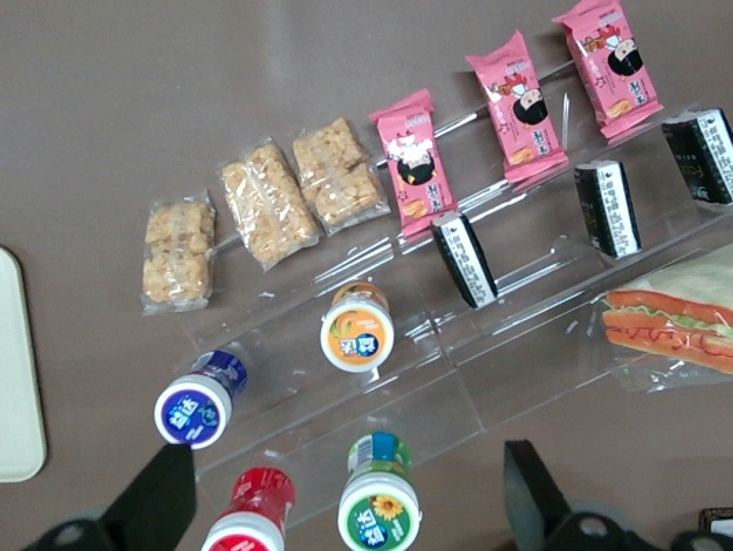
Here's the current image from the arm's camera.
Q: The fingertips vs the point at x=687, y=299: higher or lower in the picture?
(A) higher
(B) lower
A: B
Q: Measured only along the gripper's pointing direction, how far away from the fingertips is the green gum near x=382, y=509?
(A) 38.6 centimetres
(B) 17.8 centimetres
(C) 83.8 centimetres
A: B
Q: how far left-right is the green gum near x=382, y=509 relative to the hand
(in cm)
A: 0.5 centimetres right
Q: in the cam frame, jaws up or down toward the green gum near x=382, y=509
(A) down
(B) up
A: A
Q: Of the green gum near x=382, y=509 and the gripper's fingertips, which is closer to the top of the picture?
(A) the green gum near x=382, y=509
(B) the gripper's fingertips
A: B
